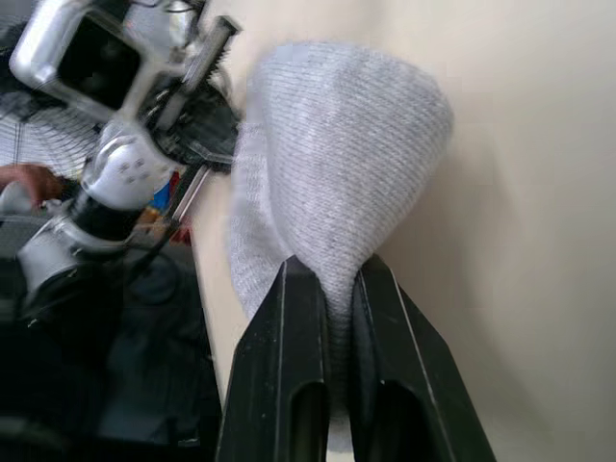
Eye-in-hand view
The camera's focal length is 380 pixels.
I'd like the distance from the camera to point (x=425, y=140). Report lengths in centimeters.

7.5

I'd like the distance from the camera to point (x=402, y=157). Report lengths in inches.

2.9

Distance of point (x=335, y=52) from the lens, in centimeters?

8.2

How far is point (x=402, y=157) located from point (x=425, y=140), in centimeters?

0.6

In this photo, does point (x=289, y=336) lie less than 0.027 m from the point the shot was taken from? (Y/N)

N

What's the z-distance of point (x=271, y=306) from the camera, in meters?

0.066

